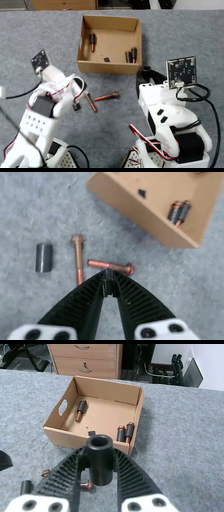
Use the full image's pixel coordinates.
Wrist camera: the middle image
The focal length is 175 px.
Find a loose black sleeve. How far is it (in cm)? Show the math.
Location: (44, 257)
Edge pixels: (43, 272), (45, 243)
Apparent size = √((45 - 43)² + (272 - 243)²) = 29 px
Physical size ≈ 3.4 cm
Distance = focal length × physical size / apparent size = 175 × 3.4 / 29 = 20.5 cm
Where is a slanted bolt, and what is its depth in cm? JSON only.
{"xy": [78, 259], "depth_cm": 22.8}
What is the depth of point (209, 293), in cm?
36.5
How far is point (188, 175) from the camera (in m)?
0.315
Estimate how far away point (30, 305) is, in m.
0.213
